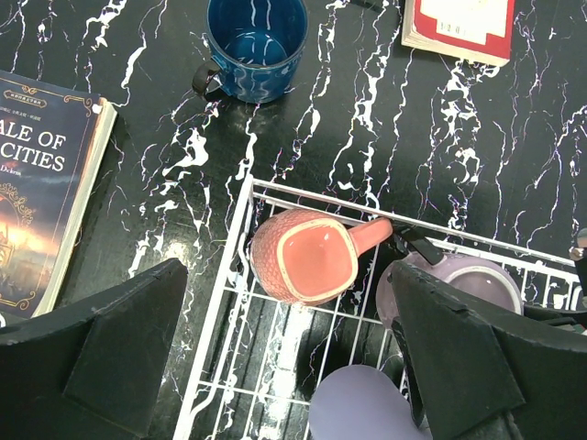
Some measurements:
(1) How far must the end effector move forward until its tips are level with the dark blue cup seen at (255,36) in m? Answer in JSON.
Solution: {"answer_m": 0.307}
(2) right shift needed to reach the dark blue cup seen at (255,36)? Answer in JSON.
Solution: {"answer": false}
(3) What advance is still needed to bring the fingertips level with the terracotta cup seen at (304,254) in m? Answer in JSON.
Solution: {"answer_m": 0.049}
